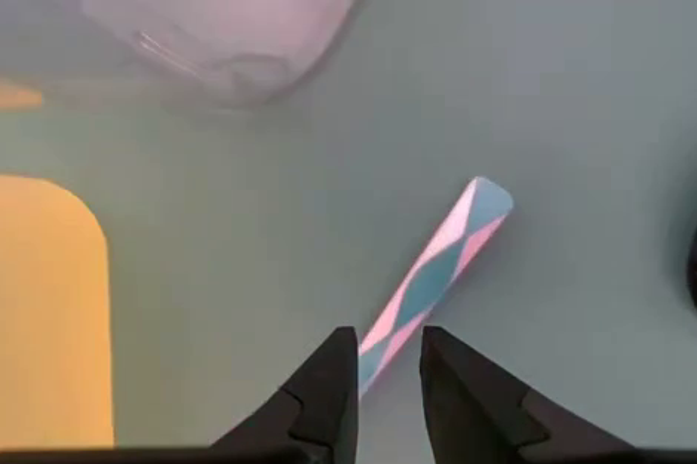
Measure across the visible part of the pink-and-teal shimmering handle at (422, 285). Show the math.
True size ≈ 1.1 cm
Opposite edges: (406, 273), (440, 299)
Apparent size = √((440 − 406)² + (299 − 273)²) = 43 px
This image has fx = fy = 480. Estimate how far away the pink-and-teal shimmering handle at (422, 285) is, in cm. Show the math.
Depth = focal length × true size / apparent size = 480 × 1.1 / 43 = 12.3 cm
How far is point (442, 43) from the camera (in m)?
0.11
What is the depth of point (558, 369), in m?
0.12
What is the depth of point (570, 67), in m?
0.11
